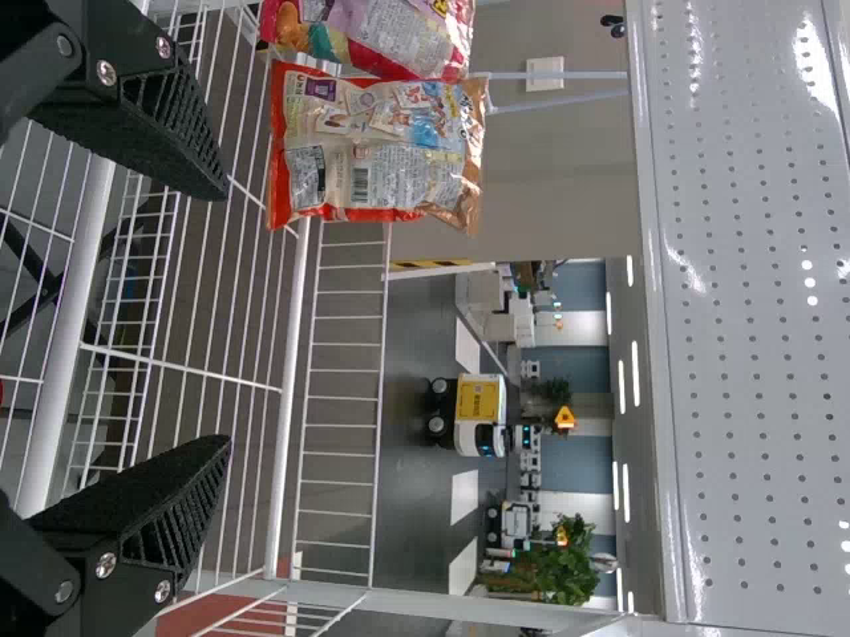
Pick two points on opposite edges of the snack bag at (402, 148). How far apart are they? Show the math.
Physical span ≈ 20.0 cm
Opposite edges: (272, 145), (481, 151)
Span in the image = √((481 − 272)² + (151 − 145)²) = 209 px
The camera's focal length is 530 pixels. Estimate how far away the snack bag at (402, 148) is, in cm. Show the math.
Distance = focal length × physical span / span in the image = 530 × 20.0 / 209 = 50.7 cm
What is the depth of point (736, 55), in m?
0.505
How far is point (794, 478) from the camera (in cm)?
40.9
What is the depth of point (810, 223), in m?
0.455
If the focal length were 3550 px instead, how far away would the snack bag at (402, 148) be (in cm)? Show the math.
Distance = focal length × physical span / span in the image = 3550 × 20.0 / 209 = 339.7 cm
